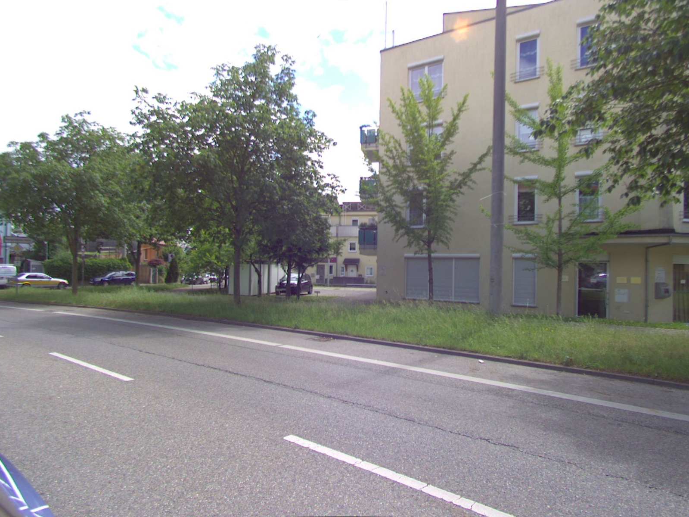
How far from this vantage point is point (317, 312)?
12.4 m

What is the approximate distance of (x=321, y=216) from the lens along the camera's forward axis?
1455cm

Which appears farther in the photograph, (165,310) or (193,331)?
(165,310)

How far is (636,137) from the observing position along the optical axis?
23.3ft

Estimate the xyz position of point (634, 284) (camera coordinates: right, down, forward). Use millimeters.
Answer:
(10352, 923, 15280)

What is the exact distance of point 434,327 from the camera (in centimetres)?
978

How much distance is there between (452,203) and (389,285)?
225 inches

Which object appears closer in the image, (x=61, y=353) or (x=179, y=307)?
(x=61, y=353)

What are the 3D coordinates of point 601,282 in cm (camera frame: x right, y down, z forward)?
(960, 87, 1602)

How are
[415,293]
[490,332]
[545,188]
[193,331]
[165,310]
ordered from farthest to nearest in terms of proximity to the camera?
[415,293] > [165,310] > [545,188] > [193,331] > [490,332]

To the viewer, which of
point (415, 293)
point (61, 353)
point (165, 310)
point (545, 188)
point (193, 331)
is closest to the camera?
point (61, 353)

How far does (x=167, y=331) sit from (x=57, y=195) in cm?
1393

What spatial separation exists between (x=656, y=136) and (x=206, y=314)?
12.0 meters

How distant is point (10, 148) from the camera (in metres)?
21.2

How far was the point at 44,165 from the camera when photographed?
17924 mm

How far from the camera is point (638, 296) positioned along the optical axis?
15.2 m

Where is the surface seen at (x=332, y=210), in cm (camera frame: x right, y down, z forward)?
(-39, -146, 1349)

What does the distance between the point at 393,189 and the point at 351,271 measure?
113 feet

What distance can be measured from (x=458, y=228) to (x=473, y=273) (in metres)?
1.98

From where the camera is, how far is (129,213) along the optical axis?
22133mm

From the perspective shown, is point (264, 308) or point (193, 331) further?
point (264, 308)

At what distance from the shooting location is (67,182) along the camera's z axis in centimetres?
1915

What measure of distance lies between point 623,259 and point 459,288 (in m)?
6.22
